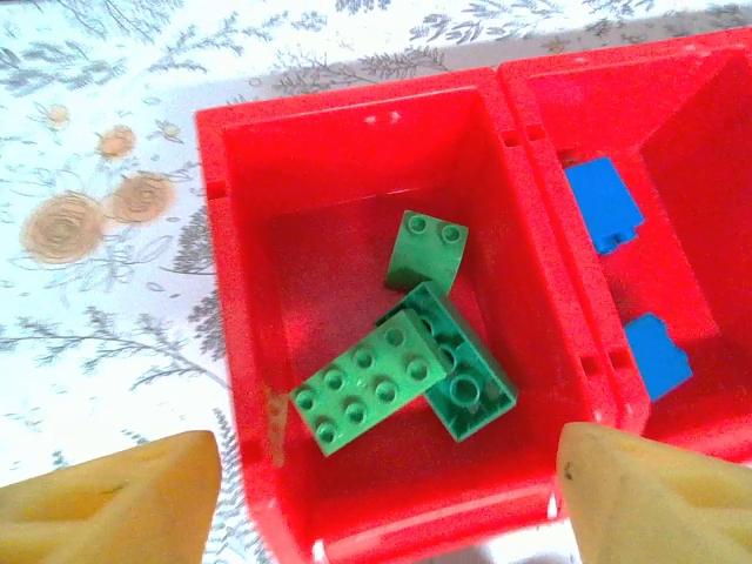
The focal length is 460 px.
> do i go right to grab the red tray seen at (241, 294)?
No
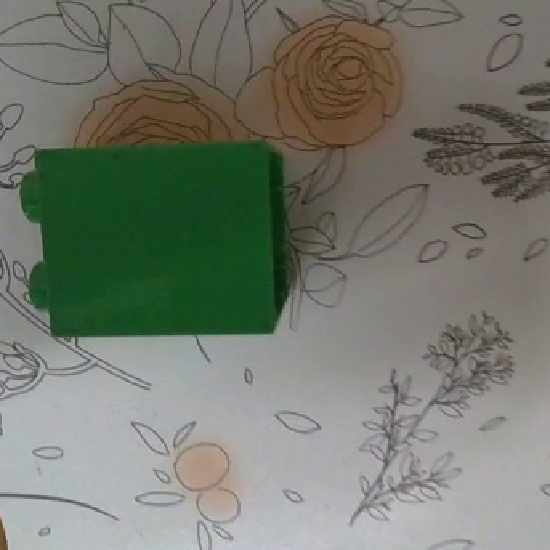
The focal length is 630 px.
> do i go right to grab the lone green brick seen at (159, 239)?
No
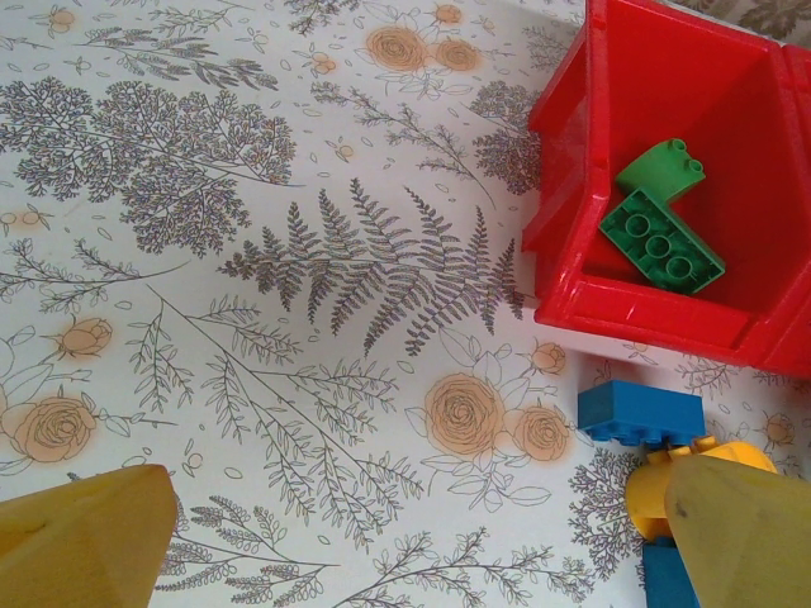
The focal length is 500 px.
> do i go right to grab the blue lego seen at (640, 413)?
Yes
